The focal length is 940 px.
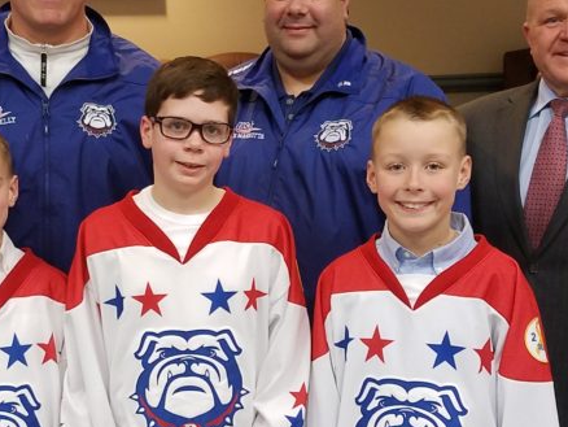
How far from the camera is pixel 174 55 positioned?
18.1 feet

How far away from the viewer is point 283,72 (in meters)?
1.78

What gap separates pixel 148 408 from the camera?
142cm

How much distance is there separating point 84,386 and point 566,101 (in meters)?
0.95

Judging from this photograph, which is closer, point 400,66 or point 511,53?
point 400,66

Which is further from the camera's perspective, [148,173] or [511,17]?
[511,17]

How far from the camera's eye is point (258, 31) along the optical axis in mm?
5552

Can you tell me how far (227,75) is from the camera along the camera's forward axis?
152cm

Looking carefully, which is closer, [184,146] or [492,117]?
[184,146]

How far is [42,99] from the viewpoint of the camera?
65.6 inches

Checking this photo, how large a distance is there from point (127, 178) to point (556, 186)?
75cm

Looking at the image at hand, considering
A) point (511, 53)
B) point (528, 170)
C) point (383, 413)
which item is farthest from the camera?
point (511, 53)

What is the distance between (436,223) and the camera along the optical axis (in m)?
1.43

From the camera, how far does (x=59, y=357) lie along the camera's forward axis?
147 centimetres

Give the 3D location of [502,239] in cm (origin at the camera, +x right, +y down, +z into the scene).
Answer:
(38, 5, 167)

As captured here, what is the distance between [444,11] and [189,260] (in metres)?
4.44

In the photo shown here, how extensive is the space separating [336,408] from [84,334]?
15.9 inches

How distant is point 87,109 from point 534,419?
91 centimetres

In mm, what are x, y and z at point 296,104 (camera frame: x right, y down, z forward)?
(21, -198, 1730)

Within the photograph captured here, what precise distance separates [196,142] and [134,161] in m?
0.27

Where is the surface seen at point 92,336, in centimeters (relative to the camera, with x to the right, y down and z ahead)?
(-30, 19, 144)

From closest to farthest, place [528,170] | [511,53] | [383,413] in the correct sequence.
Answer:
[383,413] < [528,170] < [511,53]

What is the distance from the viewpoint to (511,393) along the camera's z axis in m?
1.38
